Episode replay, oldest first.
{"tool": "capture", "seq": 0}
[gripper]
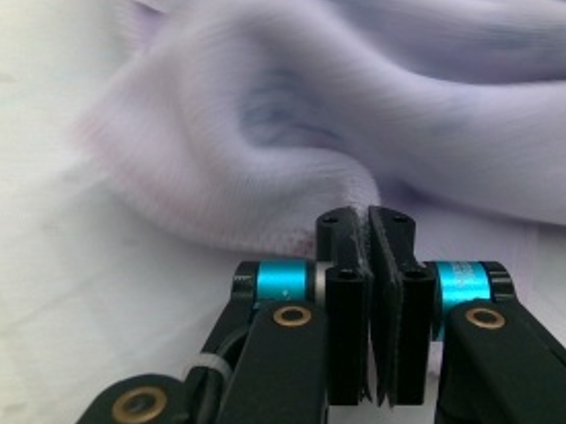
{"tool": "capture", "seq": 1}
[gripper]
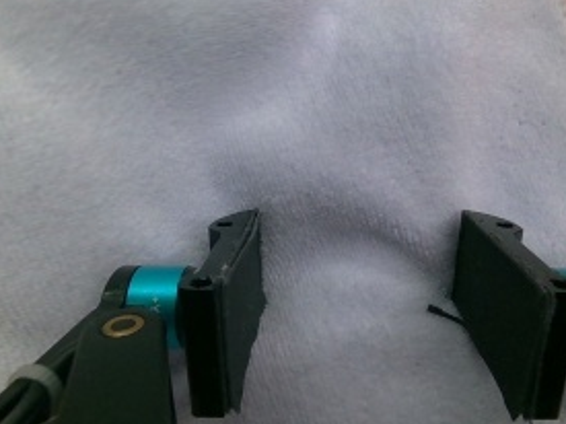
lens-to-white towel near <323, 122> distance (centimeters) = 11.9
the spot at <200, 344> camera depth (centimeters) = 7.7
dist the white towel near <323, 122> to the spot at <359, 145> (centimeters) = 1.1
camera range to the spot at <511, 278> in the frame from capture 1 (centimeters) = 7.9
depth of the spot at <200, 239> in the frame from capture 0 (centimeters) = 11.5
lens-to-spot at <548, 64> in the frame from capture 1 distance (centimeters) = 13.2
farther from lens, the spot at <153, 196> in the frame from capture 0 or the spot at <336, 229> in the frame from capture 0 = spot at <153, 196> in the frame from capture 0
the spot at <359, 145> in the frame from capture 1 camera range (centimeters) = 11.6
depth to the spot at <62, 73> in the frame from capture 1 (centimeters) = 12.3
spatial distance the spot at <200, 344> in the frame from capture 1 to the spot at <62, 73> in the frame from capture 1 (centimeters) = 8.7
